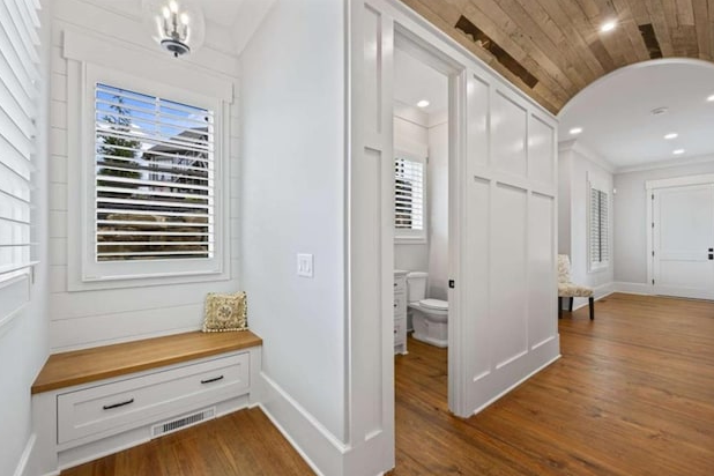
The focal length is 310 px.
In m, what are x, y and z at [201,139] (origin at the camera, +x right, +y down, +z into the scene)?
(-1.31, -0.83, 2.62)

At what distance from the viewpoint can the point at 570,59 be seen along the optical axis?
2655mm

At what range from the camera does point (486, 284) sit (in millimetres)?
2373

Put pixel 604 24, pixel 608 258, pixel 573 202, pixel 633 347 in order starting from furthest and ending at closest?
pixel 608 258, pixel 573 202, pixel 633 347, pixel 604 24

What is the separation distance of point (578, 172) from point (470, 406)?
5425 millimetres

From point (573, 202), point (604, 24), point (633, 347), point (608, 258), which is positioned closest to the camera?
point (604, 24)

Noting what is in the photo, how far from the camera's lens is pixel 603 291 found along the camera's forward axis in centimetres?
692

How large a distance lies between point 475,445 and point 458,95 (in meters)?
2.30

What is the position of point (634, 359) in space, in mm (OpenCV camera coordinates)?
(2924, 1286, 3279)

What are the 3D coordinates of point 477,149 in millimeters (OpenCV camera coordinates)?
(895, -653, 2320)

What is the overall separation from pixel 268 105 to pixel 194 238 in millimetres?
1225

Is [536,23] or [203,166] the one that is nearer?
[536,23]

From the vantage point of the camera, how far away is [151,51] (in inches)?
93.1

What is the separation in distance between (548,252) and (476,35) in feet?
7.05

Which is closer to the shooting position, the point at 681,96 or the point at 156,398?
the point at 156,398

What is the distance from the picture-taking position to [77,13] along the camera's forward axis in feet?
6.93

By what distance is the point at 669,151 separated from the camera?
20.3ft

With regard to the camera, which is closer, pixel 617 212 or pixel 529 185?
pixel 529 185

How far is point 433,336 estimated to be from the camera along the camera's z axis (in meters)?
3.67

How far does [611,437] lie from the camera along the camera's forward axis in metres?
1.98

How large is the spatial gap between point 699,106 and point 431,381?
16.9ft

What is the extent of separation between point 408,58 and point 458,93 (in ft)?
3.01

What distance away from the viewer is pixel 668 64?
2792 mm
